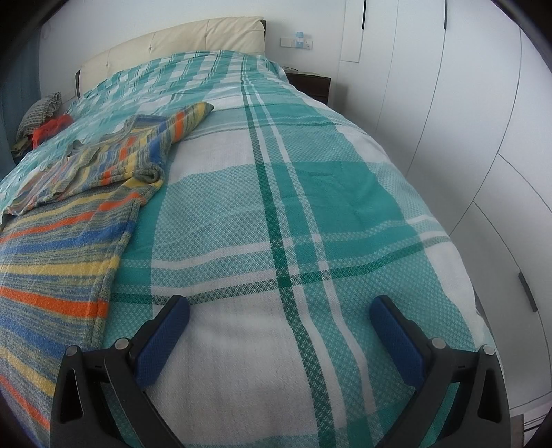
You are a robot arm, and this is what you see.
Can you estimate how far the dark nightstand seen at column 312, row 86 is from the spot at column 361, row 123?
(A) 0.43 m
(B) 0.71 m
(C) 1.16 m
(A) 0.43 m
the dark nightstand seen at column 312, row 86 vs the spot at column 384, row 100, which is further away
(A) the spot at column 384, row 100
(B) the dark nightstand seen at column 312, row 86
(B) the dark nightstand seen at column 312, row 86
How much distance separates the camera from the spot at column 361, row 123?
(A) 1.24 m
(B) 2.61 m
(A) 1.24 m
Work out which of the spot at column 178, row 322 and the spot at column 392, row 145 is closer to the camera.
(A) the spot at column 392, row 145
(B) the spot at column 178, row 322
(B) the spot at column 178, row 322
Need to know the nearer one: the spot at column 444, row 172 or the spot at column 333, row 383.
(A) the spot at column 444, row 172
(B) the spot at column 333, row 383
(B) the spot at column 333, row 383
What is the depth value of the spot at column 178, row 219?
(A) 0.06 m
(B) 0.03 m
(C) 0.25 m
(D) 0.12 m
(D) 0.12 m
How far does the spot at column 178, row 322 sit from the spot at column 384, row 100?
(A) 0.65 m
(B) 1.34 m
(B) 1.34 m
